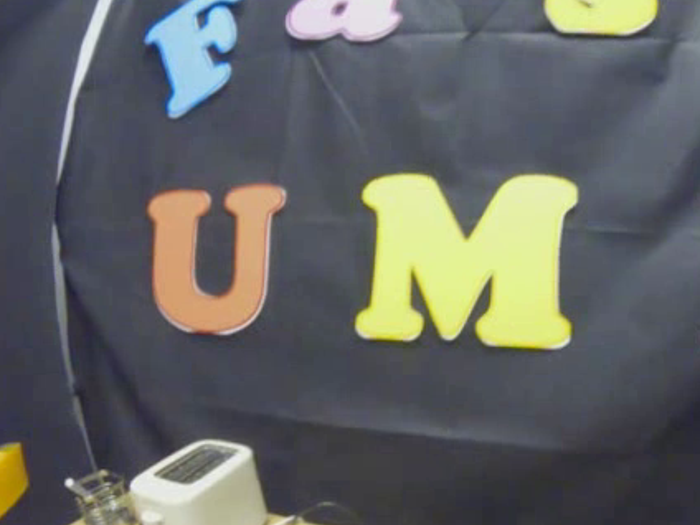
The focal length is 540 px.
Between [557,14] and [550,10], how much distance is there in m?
0.014

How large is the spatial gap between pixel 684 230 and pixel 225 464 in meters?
0.836

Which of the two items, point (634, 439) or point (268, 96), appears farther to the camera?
point (268, 96)

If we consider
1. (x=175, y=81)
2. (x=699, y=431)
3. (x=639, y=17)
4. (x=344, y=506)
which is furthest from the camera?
(x=175, y=81)

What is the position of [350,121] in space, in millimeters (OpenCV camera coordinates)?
(-11, -291, 949)

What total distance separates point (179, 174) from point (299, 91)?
0.958 ft

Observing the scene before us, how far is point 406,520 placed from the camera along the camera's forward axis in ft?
2.839

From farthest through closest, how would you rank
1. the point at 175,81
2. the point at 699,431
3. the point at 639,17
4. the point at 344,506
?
the point at 175,81 > the point at 344,506 > the point at 639,17 > the point at 699,431

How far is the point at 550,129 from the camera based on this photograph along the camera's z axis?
2.641 feet

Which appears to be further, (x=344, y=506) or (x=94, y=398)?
(x=94, y=398)

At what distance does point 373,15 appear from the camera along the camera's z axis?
94.6 centimetres

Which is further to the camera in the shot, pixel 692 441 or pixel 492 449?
pixel 492 449

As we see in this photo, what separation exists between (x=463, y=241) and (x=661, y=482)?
1.866 ft

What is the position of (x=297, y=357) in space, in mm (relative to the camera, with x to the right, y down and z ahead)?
(-98, 189, 951)

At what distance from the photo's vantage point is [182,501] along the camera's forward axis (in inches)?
26.37

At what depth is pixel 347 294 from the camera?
0.922m

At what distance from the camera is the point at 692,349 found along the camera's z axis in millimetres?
680

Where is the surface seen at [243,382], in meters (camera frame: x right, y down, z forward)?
(-0.212, 0.247, 0.990)

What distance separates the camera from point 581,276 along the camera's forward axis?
2.521 ft

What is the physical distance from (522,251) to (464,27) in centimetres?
48.2

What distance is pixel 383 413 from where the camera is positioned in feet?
2.921

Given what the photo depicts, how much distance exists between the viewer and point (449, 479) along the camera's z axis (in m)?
0.837

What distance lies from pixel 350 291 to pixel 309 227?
150 mm
